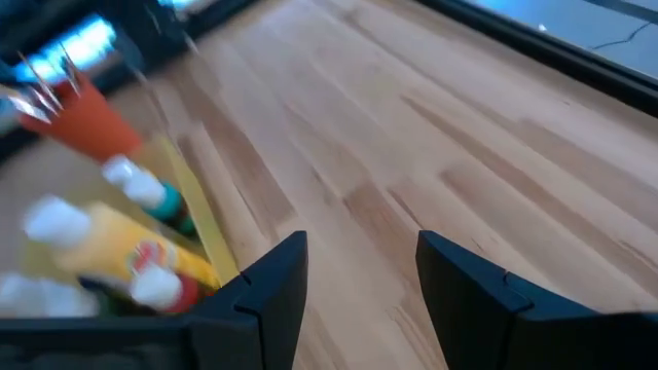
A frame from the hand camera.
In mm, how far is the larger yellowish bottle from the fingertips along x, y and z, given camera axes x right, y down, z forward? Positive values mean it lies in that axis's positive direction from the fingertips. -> (-171, 25, 119)
